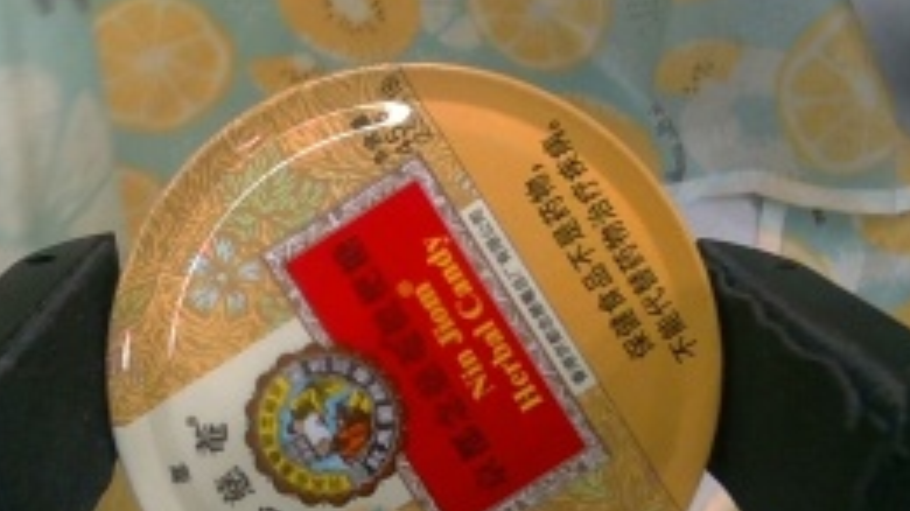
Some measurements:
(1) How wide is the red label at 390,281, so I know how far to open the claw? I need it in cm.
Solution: About 1.3 centimeters across.
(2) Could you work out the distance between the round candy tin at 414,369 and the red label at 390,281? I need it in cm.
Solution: Close to 0.9 centimeters.
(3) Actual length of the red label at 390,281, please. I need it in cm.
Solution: 3.3 centimeters end to end.
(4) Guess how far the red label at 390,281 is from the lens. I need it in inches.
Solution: I'd estimate 3.1 inches.
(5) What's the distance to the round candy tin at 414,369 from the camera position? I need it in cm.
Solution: It's roughly 7.9 centimeters from the lens.
